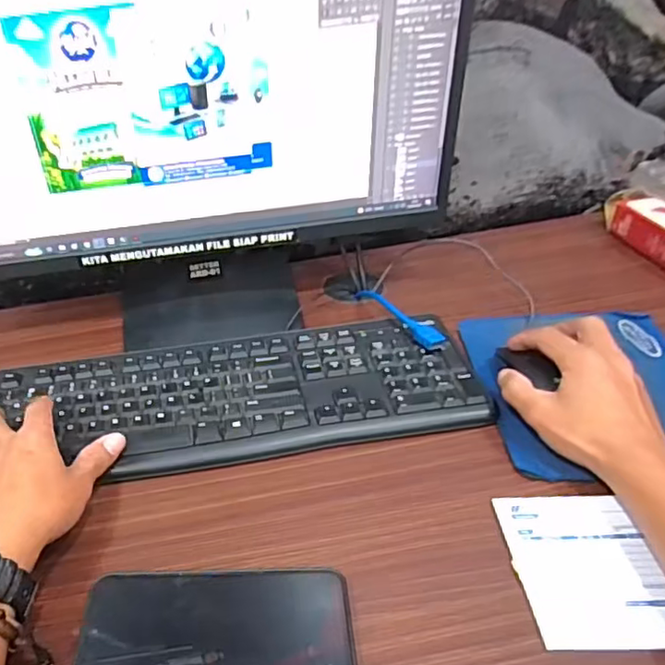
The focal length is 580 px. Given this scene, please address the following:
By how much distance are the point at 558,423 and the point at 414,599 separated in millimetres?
164

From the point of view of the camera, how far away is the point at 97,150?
1.703 ft

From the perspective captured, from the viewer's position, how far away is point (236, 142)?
21.61 inches

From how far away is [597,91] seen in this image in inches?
30.29

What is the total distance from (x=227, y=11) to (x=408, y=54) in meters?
0.160

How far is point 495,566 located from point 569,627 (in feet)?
0.167

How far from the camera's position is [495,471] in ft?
1.471

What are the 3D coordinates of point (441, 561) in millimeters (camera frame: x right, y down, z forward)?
(70, 152, 386)

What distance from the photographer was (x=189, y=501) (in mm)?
416

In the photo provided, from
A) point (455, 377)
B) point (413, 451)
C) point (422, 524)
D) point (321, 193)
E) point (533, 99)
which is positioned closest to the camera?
point (422, 524)

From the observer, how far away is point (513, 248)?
32.67 inches

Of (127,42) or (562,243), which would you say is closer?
(127,42)

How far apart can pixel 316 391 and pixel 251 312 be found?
16.1 centimetres

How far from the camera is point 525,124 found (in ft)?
2.522

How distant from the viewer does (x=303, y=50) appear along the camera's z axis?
0.526 meters

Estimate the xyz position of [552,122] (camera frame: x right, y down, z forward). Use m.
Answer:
(0.250, -0.242, 0.778)

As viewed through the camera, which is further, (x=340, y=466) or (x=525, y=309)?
(x=525, y=309)

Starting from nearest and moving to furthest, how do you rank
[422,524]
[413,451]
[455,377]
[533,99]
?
[422,524], [413,451], [455,377], [533,99]

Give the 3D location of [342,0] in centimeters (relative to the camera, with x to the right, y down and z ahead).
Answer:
(0.2, -26.6, 51.6)

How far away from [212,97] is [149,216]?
12.2 centimetres

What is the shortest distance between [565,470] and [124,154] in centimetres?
45.1

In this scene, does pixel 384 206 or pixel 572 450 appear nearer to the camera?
pixel 572 450

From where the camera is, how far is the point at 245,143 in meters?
0.551
